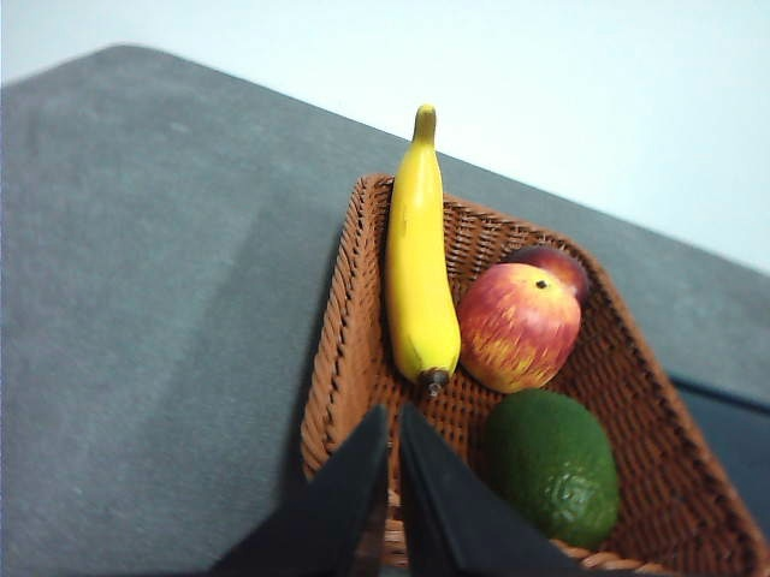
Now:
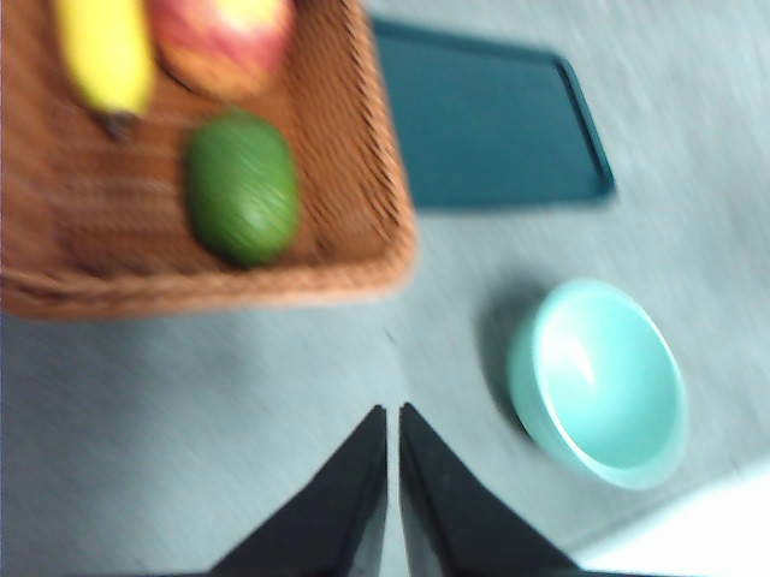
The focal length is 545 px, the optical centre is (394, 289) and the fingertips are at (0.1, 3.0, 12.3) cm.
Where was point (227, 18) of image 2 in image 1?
[536, 310]
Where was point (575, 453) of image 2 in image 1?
out of view
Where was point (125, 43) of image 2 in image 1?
[450, 323]
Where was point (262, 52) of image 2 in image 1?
[560, 344]
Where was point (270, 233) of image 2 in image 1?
[595, 517]
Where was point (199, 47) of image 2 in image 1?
[506, 334]
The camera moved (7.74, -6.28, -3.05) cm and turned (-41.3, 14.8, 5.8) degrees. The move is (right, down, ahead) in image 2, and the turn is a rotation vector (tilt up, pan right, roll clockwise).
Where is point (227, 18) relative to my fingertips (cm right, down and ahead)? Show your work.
Same point in image 1: (536, 310)
Lens distortion: small
Corrected for the turn = (536, 310) rotated by (41.3, -14.8, -5.8) degrees = (382, -159)
Disparity in y = -159 − 18 = -177 px
Pixels from centre = -159 − 289 = -448 px
Depth = (focal length × move down − pixels from centre × move ahead) ÷ disparity = (545 × (-6.28) − (-448) × (-3.05)) ÷ (-177) = (-3422.6 − 1366.4) ÷ (-177) = -4789 ÷ (-177) = 27.1 cm
Right of the camera = (x − centre x) × depth ÷ focal length = (227 − 394) × 27.1 ÷ 545 = -8.3 cm
Down from the camera = (y − centre y) × depth ÷ focal length = (18 − 289) × 27.1 ÷ 545 = -13.5 cm
Offset = (right, down, depth) − fingertips = (-8.3, -13.5, 27.1) − (0.1, 3.0, 12.3) = (-8.4, -16.5, 14.8) cm
Is that point where the fingertips would close? no
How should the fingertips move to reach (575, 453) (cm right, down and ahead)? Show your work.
Same point in image 1: out of view, so can't triangulate
Depth by eye ≈ 28.9 cm
Right of the camera = (x − centre x) × depth ÷ focal length = (575 − 394) × 28.9 ÷ 545 = 9.6 cm
Down from the camera = (y − centre y) × depth ÷ focal length = (453 − 289) × 28.9 ÷ 545 = 8.7 cm
Offset = (right, down, depth) − fingertips = (9.6, 8.7, 28.9) − (0.1, 3.0, 12.3) = (9.5, 5.7, 16.6) cm
Is that point where the fingertips would close? no
